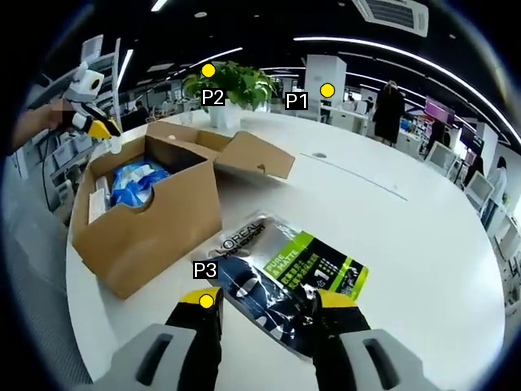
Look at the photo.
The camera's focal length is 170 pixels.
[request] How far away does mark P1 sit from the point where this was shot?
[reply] roughly 411.5 centimeters
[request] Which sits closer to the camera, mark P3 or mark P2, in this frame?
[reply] mark P3
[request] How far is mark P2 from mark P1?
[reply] roughly 525.4 centimeters
